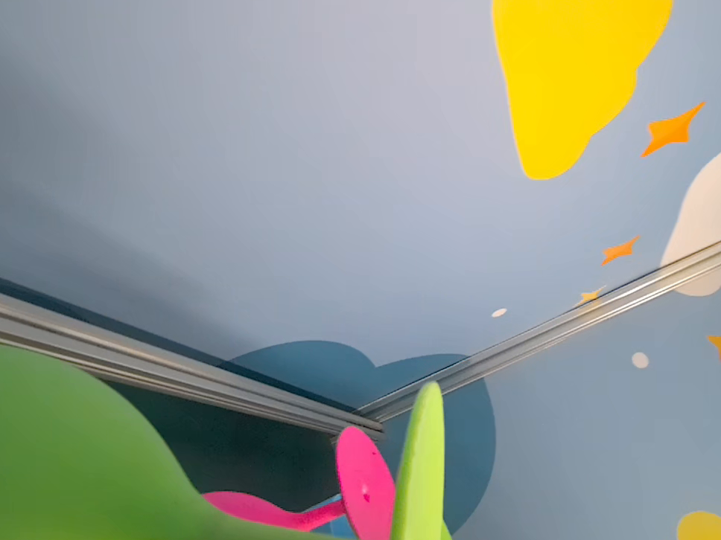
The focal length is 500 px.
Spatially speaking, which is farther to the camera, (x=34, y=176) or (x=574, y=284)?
(x=574, y=284)

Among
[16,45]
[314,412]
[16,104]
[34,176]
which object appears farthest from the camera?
[314,412]

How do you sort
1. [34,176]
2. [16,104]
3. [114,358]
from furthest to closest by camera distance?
[114,358] > [34,176] > [16,104]

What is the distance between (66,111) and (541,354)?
2.687 feet

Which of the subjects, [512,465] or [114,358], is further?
[512,465]

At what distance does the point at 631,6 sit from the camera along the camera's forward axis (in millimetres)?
362

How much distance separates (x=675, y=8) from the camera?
0.38m

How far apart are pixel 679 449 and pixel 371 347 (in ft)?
1.71

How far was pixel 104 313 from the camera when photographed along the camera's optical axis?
49.6 centimetres

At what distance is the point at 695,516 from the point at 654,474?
7.5 cm

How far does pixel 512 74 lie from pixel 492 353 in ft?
2.04

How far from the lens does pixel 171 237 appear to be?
434 mm

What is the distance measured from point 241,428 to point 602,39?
2.011 ft

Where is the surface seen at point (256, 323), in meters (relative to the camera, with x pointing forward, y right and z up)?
(0.599, -0.122, -0.062)

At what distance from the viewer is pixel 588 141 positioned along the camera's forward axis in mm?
481

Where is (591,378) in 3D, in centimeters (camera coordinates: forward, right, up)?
(86.0, 40.9, -18.2)

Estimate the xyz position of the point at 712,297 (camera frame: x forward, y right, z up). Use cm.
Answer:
(82.5, 59.9, -4.5)

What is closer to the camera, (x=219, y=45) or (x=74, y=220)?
(x=219, y=45)

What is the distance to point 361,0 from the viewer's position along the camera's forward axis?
1.009 feet

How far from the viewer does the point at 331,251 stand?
1.703ft

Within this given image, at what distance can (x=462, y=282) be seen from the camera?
66.4 centimetres

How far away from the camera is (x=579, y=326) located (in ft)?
2.89

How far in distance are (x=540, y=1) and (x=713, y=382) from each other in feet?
2.37
